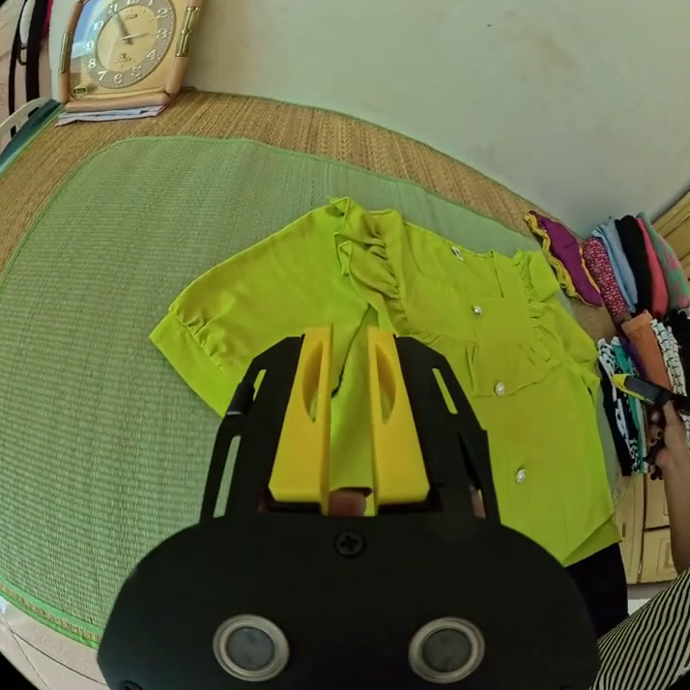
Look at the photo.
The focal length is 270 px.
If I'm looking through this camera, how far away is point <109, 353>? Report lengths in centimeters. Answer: 26.4 cm
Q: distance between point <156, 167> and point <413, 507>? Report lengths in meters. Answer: 0.617 m
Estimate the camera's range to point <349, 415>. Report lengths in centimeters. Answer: 31.8 cm
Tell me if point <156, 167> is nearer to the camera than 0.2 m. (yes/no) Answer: no
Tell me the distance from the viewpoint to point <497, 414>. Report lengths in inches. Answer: 15.9 in
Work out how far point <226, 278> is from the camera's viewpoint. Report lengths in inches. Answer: 13.2 in
